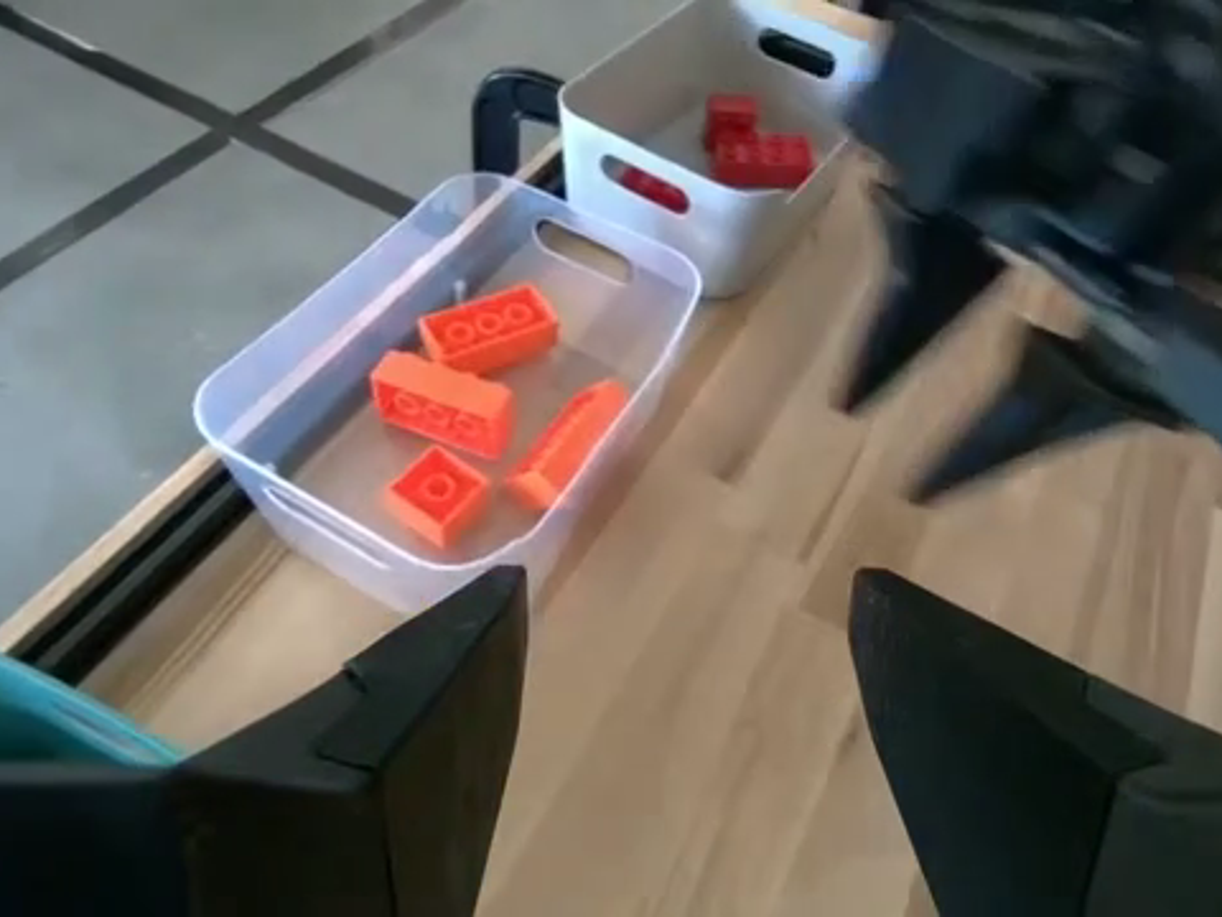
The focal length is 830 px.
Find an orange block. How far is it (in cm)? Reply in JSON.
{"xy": [439, 403], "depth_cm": 38.9}
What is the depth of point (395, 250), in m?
0.39
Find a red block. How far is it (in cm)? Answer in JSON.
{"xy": [655, 189], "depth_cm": 45.9}
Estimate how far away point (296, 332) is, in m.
0.35
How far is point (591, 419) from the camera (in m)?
0.40
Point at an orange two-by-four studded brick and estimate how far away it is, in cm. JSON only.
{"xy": [558, 454], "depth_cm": 38.1}
